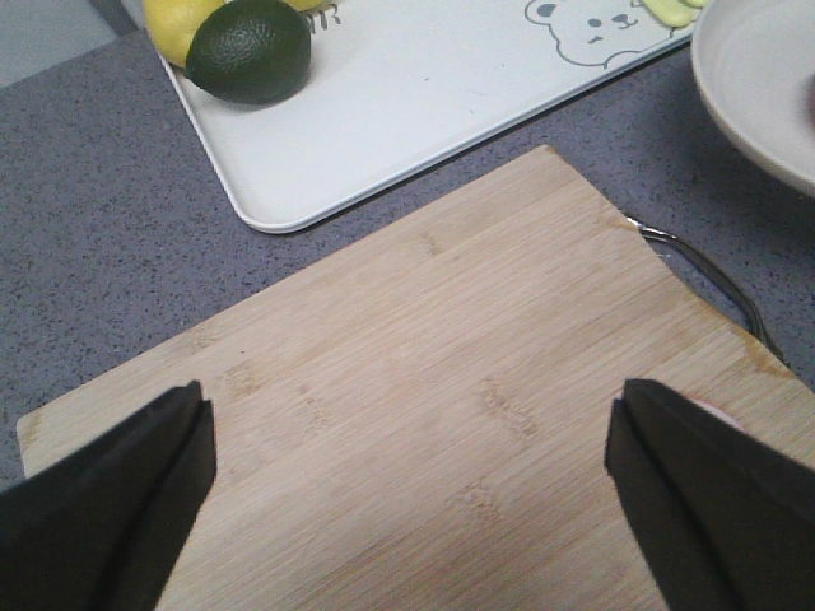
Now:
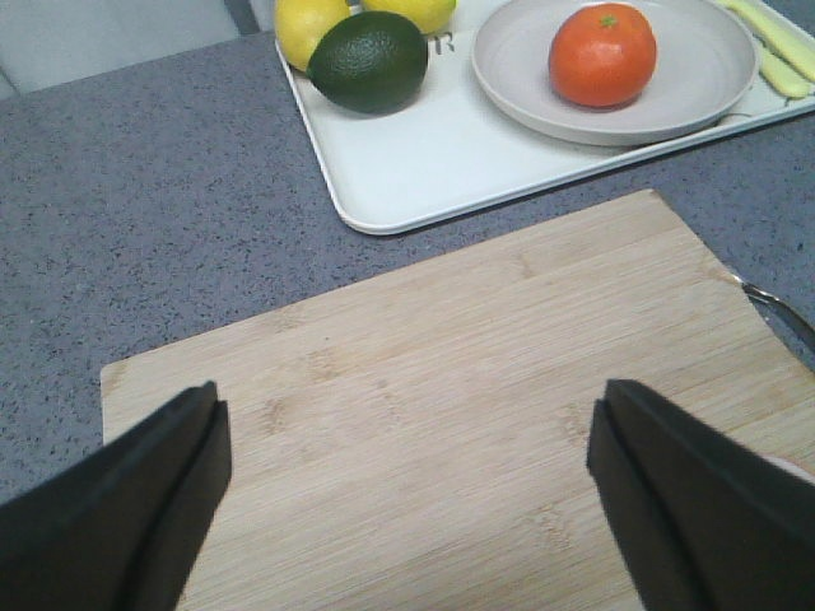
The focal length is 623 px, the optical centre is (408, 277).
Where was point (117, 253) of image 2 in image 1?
[18, 295]
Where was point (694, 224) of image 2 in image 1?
[593, 172]
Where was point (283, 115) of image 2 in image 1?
[172, 118]
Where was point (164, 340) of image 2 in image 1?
[80, 379]
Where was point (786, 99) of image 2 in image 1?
[671, 30]
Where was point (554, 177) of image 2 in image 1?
[452, 146]
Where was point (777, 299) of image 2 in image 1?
[674, 237]
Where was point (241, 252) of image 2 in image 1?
[146, 273]
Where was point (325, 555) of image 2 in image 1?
[266, 572]
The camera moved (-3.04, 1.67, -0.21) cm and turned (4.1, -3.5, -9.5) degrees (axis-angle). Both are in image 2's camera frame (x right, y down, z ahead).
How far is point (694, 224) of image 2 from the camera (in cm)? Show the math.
Same point in image 1: (593, 172)
Lens distortion: small
Without the rotation = (593, 172) rotated by (-4.1, 3.5, 9.5) degrees = (645, 251)
Parallax in x = 645 - 694 = -49 px
Pixels from centre = 645 - 408 = 237 px
Depth = (focal length * move right - pixels from centre * move ahead) / parallax = (623 * (-3.04) - 237 * (-0.21)) / (-49) = (-1893.92 - (-49.77)) / (-49) = -1844.15 / (-49) = 37.6 cm
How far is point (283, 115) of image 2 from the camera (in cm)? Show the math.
Same point in image 1: (172, 118)
Lens distortion: small
Without the rotation = (172, 118) rotated by (-4.1, 3.5, 9.5) degrees = (243, 135)
Parallax in x = 243 - 283 = -40 px
Pixels from centre = 243 - 408 = -165 px
Depth = (focal length * move right - pixels from centre * move ahead) / parallax = (623 * (-3.04) - (-165) * (-0.21)) / (-40) = (-1893.92 - 34.65) / (-40) = -1928.57 / (-40) = 48.2 cm
